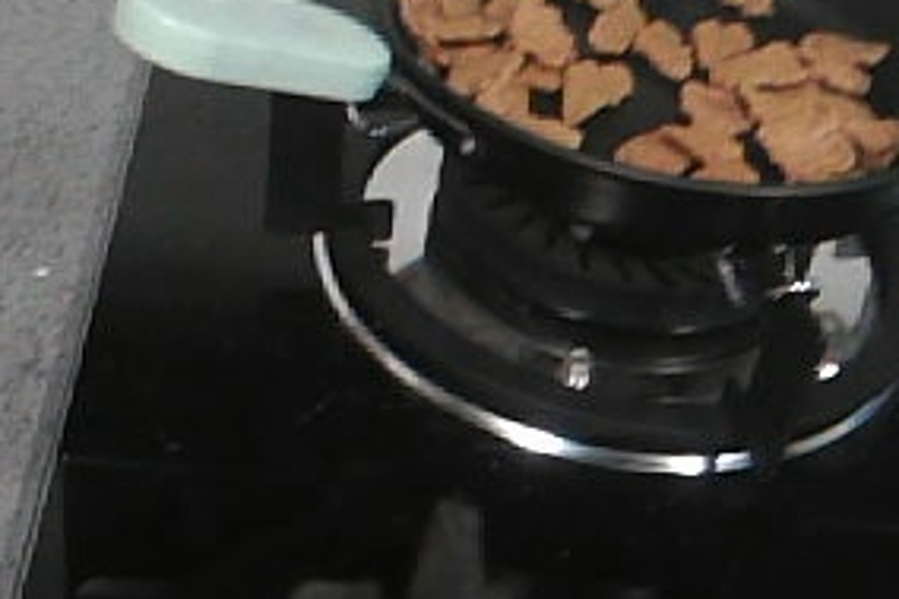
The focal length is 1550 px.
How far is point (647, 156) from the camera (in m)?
0.388
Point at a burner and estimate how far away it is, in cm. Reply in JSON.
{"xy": [577, 347], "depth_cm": 41.3}
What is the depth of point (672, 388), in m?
0.407
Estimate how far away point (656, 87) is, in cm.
41.5
